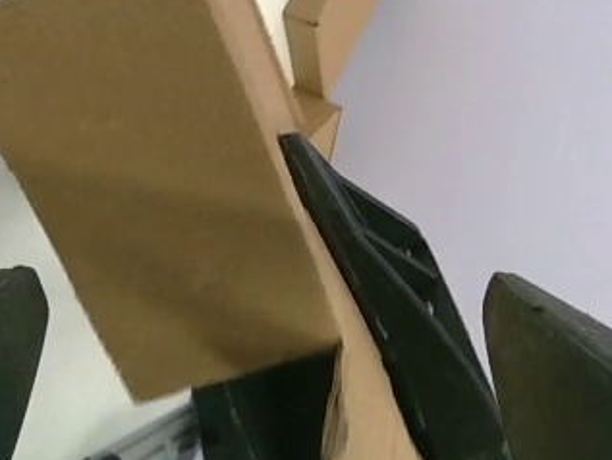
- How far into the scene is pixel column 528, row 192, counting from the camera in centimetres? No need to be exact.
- ~76 centimeters.
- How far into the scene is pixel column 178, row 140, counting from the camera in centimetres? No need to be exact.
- ~16 centimeters.
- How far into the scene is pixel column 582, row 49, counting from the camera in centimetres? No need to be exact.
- ~76 centimeters.
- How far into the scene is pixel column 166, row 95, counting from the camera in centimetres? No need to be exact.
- ~15 centimeters.
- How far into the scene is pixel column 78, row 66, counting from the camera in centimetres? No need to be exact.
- ~15 centimeters.
